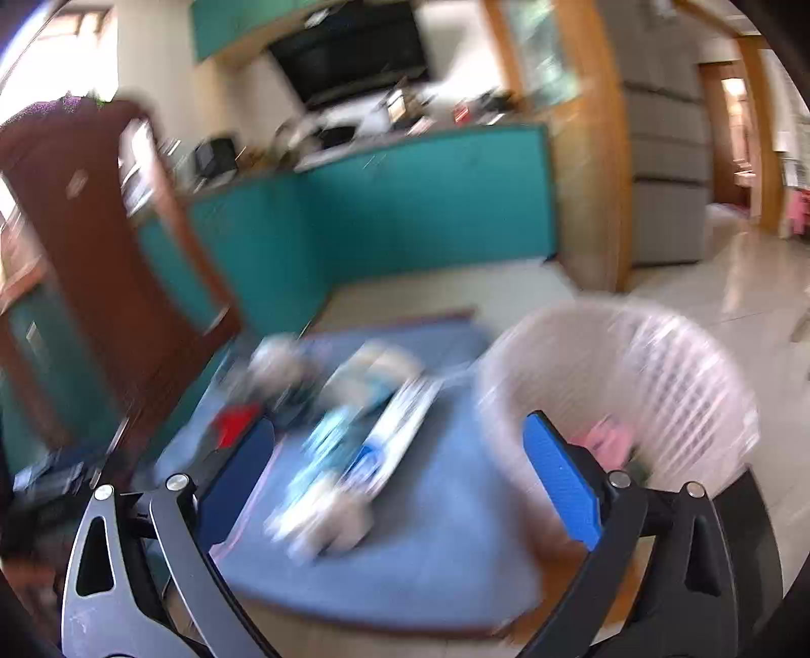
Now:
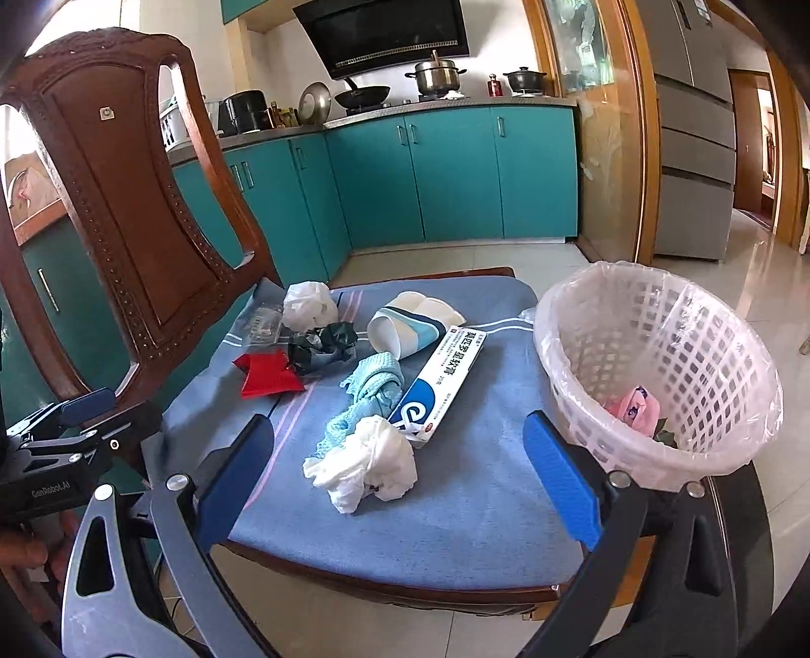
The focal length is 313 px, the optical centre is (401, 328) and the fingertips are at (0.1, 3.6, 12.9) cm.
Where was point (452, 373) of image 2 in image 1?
[404, 427]
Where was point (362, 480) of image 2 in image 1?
[317, 530]
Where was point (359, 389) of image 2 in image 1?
[318, 446]
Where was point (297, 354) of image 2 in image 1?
[268, 410]
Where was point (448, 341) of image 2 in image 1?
[401, 396]
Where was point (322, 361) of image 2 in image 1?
[290, 416]
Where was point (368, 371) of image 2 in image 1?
[326, 430]
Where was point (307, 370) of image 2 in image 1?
[276, 426]
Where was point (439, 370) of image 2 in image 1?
[391, 425]
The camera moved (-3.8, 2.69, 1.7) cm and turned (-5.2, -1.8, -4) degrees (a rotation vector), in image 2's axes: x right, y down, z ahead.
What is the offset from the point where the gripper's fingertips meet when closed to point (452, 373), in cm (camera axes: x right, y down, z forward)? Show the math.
Same point in image 1: (404, 427)
Lens distortion: small
With the camera's turn undone = (404, 427) rotated by (5.2, 1.8, 4) degrees = (408, 397)
Shift in x = 408 - 452 = -44 px
Pixels from centre = 408 - 401 = 7 px
Depth = (focal length * move right - pixels from centre * move ahead) / shift = (313 * (-3.8) - 7 * 1.7) / (-44) = (-1189.4 - 11.9) / (-44) = -1201.3 / (-44) = 27.3 cm
Right of the camera ≈ 4.6 cm
Down from the camera ≈ 4.0 cm
From the fingertips = (right, down, depth) - fingertips = (4.6, 4.0, 27.3) - (0.1, 3.6, 12.9) = (4.5, 0.4, 14.4) cm
Would the fingertips close on that exact spot? no
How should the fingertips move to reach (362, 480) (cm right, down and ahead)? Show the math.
Same point in image 1: (317, 530)
Lens distortion: too large to triangulate
Depth by eye ≈ 18.2 cm
Right of the camera ≈ -2.5 cm
Down from the camera ≈ 9.7 cm
From the fingertips = (right, down, depth) - fingertips = (-2.5, 9.7, 18.2) - (0.1, 3.6, 12.9) = (-2.6, 6.1, 5.3) cm
Would the fingertips close on that exact spot? no
